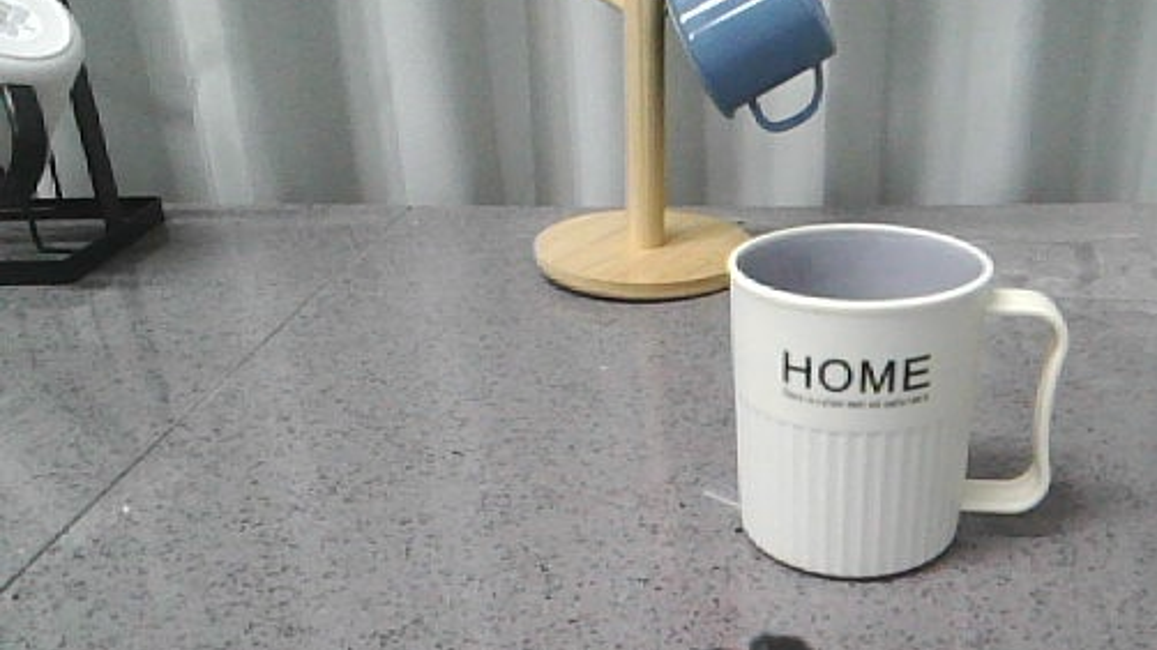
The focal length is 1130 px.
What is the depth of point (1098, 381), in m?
0.512
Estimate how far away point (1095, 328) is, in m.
0.571
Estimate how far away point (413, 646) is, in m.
0.341
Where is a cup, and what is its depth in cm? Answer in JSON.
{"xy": [858, 319], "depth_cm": 32.6}
